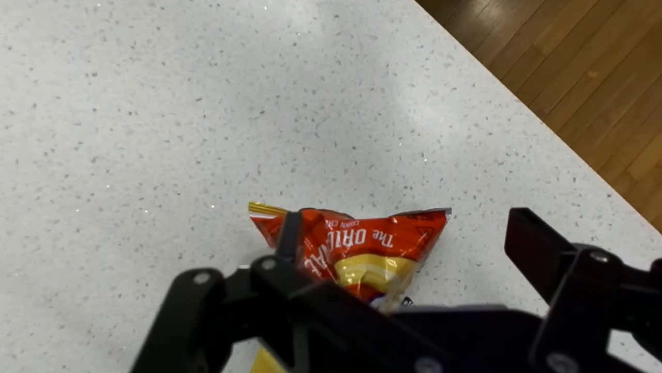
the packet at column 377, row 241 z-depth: 0.200 m
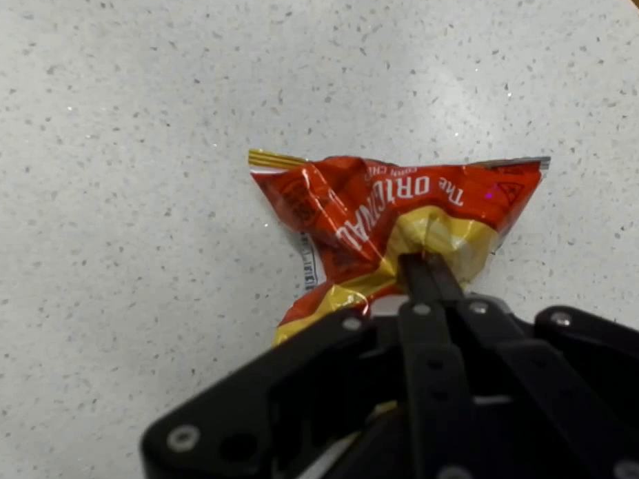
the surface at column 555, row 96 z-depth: 0.235 m
